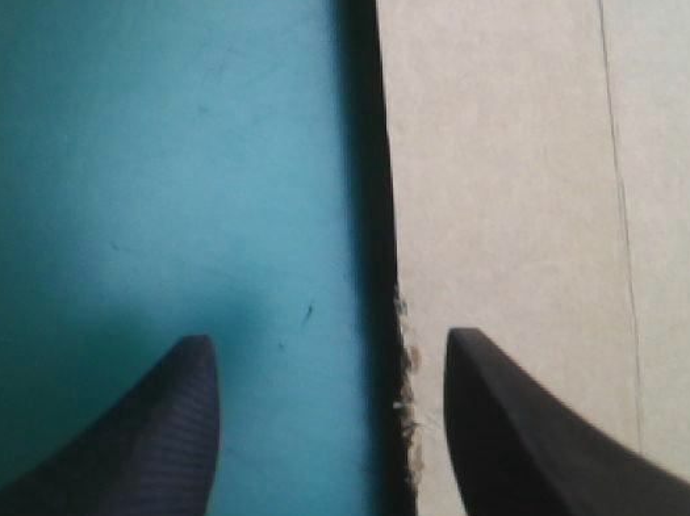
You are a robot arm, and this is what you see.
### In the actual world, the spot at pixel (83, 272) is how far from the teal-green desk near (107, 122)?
Close to 3.8 centimetres.

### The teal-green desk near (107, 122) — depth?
16.3 centimetres.

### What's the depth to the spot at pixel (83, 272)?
I'd say 16.0 centimetres.

